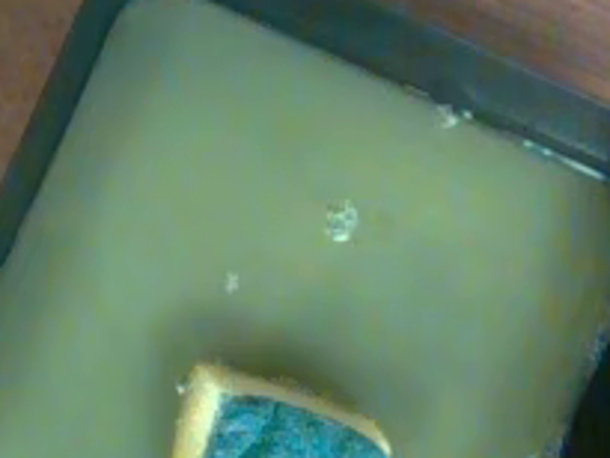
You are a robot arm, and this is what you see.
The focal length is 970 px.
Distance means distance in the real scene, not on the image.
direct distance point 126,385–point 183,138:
0.075 m
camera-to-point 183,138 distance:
0.288 m
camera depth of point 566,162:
0.316 m
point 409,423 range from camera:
0.301 m
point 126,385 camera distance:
0.280 m
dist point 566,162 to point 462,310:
0.056 m
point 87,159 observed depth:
0.280 m
